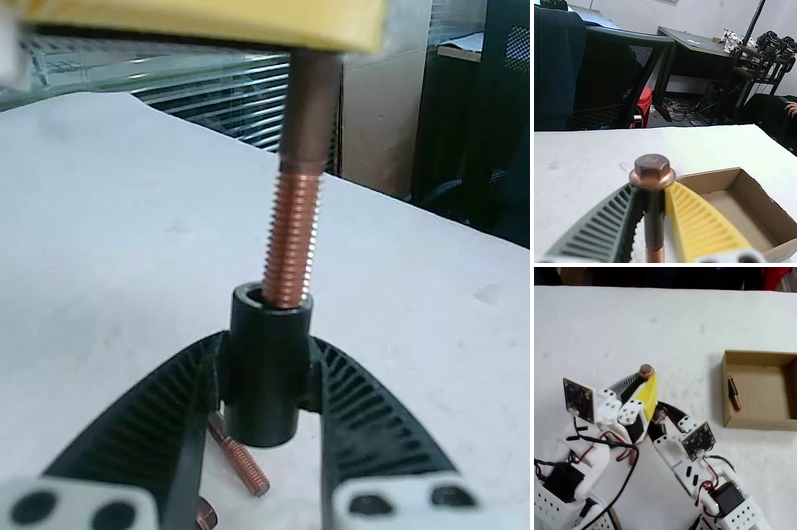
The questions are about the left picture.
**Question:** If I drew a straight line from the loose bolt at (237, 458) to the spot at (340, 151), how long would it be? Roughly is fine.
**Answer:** 1276 mm

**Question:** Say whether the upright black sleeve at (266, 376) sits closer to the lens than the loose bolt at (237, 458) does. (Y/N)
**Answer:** Y

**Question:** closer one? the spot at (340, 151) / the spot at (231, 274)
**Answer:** the spot at (231, 274)

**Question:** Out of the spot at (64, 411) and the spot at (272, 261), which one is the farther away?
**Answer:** the spot at (64, 411)

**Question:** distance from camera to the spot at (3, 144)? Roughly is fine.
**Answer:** 585 mm

